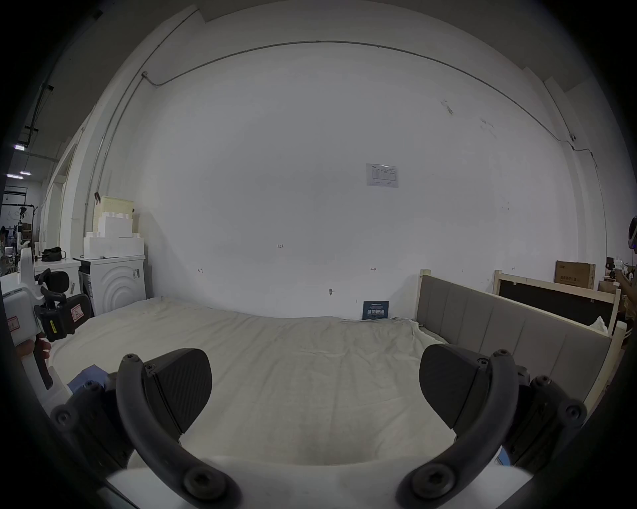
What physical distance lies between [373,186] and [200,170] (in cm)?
133.0

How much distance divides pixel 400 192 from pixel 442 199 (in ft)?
1.13

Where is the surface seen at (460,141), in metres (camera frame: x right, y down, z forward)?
(1.206, -0.971, 1.107)

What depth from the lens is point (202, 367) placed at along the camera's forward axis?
0.07 meters

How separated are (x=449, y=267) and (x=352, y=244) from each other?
751mm

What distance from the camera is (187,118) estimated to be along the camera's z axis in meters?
1.20

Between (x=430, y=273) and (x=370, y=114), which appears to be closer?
(x=430, y=273)

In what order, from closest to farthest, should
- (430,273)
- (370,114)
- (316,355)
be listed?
(316,355)
(430,273)
(370,114)

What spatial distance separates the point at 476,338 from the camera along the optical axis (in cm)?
49.2

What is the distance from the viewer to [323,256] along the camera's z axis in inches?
47.14

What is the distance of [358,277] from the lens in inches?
46.93

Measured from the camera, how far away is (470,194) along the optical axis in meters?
1.12

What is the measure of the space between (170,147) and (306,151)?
4.471 ft

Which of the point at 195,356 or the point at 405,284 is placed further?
the point at 405,284

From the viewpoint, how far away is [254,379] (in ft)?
1.73

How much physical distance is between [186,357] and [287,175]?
127.6 cm

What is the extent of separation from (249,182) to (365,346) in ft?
4.03

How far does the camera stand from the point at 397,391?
1.535 ft

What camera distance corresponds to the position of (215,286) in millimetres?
1237

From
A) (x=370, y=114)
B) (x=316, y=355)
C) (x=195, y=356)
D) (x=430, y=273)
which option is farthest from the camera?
(x=370, y=114)

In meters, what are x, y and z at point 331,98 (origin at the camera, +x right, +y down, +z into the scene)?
(0.099, -1.228, 1.145)

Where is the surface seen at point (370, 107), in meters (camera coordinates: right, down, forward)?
(0.396, -1.142, 1.136)
